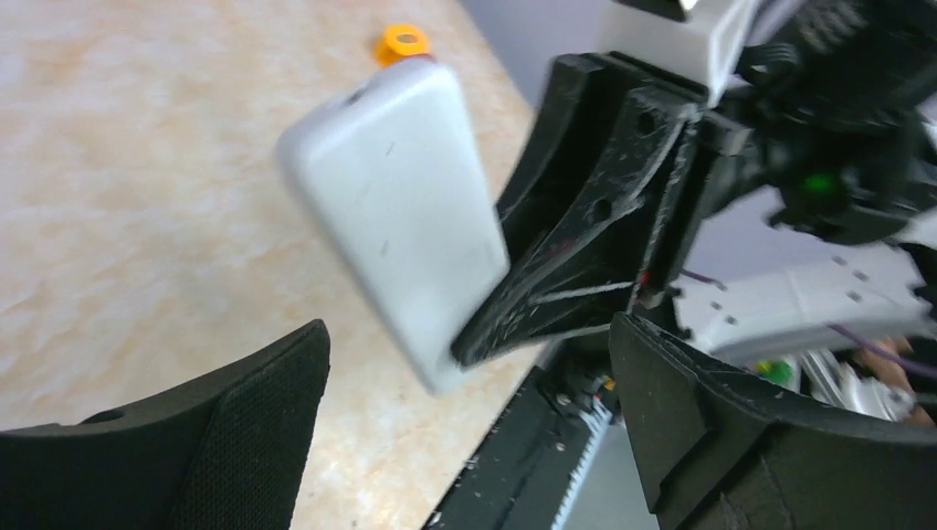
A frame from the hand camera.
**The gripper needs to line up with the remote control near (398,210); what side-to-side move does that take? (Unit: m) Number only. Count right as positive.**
-0.023

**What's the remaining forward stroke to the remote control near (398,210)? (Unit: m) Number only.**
0.022

